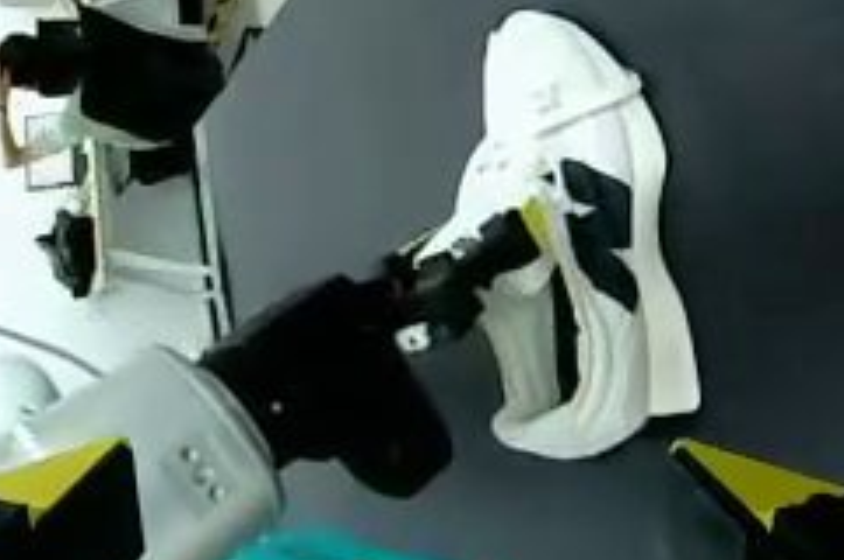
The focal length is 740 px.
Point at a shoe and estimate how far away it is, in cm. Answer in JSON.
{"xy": [586, 323], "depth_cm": 40.9}
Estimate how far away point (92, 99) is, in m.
2.337
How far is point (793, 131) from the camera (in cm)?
36.1
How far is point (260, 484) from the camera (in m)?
0.267
